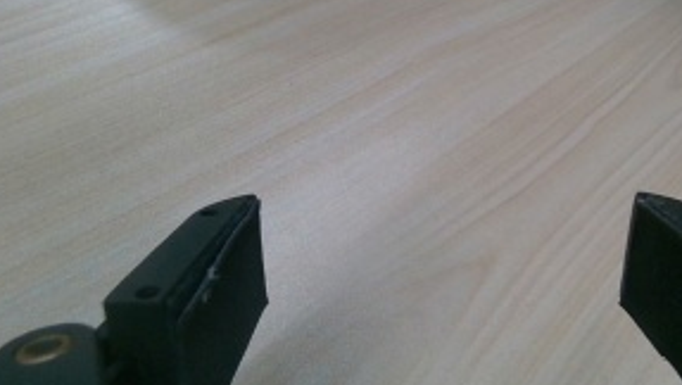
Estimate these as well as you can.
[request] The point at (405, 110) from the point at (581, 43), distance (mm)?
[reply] Around 100 mm, point to point.
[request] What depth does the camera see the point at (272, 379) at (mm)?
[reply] The depth is 134 mm.
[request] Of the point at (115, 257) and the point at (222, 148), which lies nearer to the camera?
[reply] the point at (115, 257)
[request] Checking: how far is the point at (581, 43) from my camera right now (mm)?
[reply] Looks like 223 mm.
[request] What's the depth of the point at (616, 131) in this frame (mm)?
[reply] The depth is 199 mm.
